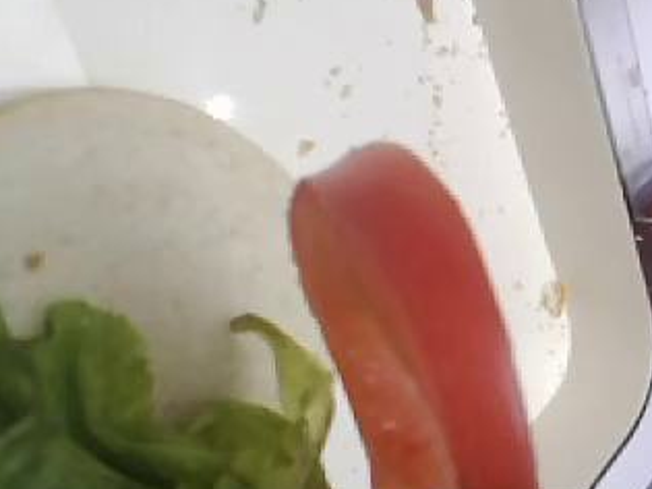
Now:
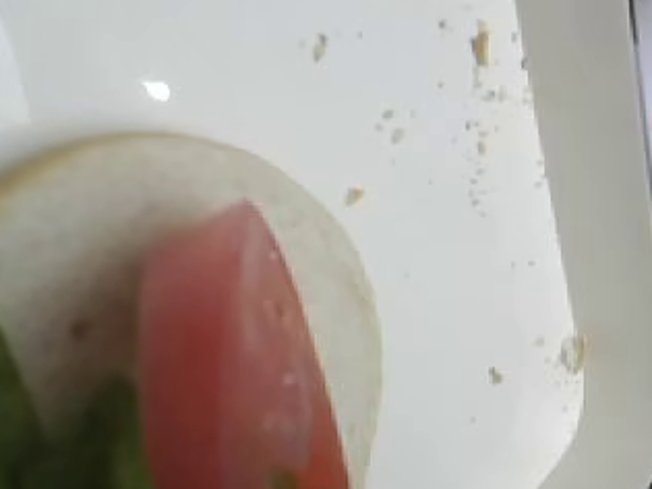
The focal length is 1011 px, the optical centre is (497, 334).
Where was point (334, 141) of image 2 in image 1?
[281, 97]
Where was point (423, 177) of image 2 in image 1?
[377, 129]
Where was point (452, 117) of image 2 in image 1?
[402, 72]
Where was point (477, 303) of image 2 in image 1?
hidden
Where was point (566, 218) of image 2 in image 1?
[533, 166]
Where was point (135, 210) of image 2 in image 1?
[77, 155]
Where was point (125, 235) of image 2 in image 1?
[69, 178]
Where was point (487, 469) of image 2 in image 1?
hidden
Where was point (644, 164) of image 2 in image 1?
[598, 107]
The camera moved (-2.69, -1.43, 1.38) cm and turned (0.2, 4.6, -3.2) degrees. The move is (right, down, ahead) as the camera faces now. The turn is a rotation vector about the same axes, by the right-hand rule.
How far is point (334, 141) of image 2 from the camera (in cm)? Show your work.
Same point in image 1: (281, 97)
Lens distortion: small
Corrected for the turn = (281, 97) rotated by (-0.2, -4.6, 3.2) degrees = (209, 82)
Disparity in x = 209 − 334 = -125 px
Pixels from centre = 209 − 497 = -288 px
Depth = (focal length × move right − pixels from centre × move ahead) / disparity = (1011 × (-2.69) − (-288) × 1.38) / (-125) = (-2719.59 − (-397.44)) / (-125) = -2322.15 / (-125) = 18.6 cm
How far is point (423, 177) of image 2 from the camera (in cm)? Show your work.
Same point in image 1: (377, 129)
Lens distortion: small
Corrected for the turn = (377, 129) rotated by (-0.2, -4.6, 3.2) degrees = (306, 121)
Disparity in x = 306 − 423 = -117 px
Pixels from centre = 306 − 497 = -191 px
Depth = (focal length × move right − pixels from centre × move ahead) / disparity = (1011 × (-2.69) − (-191) × 1.38) / (-117) = (-2719.59 − (-263.58)) / (-117) = -2456.01 / (-117) = 21.0 cm
